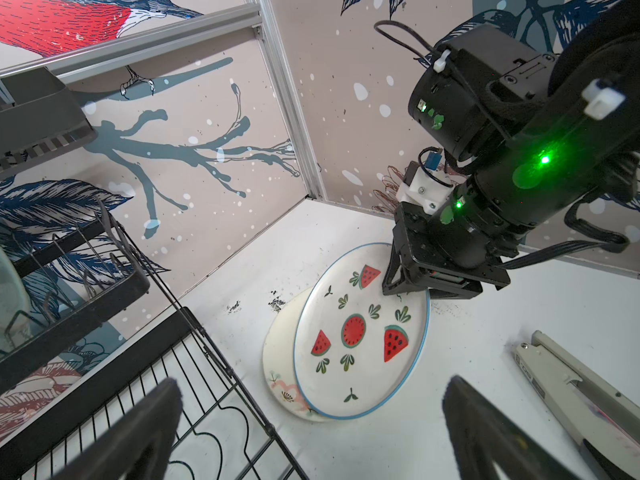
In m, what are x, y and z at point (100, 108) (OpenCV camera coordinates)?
(-0.381, -0.213, 0.448)

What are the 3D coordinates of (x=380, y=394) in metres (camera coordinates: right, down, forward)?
(0.056, 0.136, 0.259)

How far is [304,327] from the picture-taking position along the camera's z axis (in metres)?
0.371

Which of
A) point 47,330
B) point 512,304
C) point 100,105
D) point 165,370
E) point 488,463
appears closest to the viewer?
point 488,463

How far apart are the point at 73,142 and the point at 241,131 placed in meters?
0.351

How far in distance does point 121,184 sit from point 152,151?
83 mm

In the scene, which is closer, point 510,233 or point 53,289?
point 510,233

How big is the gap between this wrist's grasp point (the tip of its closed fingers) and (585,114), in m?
0.153

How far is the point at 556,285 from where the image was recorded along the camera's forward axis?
36.8 centimetres

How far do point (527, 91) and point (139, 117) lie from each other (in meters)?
0.582

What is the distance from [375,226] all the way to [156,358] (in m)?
0.456

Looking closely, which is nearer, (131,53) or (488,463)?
(488,463)

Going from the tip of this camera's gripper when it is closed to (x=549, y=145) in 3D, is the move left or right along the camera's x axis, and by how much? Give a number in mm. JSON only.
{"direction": "right", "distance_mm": 117}

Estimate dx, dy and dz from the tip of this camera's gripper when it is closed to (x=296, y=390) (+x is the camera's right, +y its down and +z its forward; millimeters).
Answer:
(-25, 125, 242)

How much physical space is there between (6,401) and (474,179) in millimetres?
755

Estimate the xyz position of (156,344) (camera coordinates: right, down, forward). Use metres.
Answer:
(-0.261, 0.155, 0.422)

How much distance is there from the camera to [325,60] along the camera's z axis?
536 mm

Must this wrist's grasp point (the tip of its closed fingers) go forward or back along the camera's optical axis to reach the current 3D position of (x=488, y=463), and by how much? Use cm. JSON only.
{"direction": "back", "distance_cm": 1.9}

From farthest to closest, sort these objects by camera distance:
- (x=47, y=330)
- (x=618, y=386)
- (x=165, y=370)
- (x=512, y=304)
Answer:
(x=165, y=370) > (x=512, y=304) > (x=618, y=386) > (x=47, y=330)

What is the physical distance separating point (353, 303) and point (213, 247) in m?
0.434

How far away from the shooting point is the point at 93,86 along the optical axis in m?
0.435

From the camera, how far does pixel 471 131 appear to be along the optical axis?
0.184 meters

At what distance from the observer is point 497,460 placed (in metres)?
0.069

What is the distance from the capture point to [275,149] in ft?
2.289

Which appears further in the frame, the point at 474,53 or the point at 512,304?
the point at 512,304

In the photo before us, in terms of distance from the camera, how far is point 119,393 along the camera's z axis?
1.302ft

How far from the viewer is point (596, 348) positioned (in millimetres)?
303
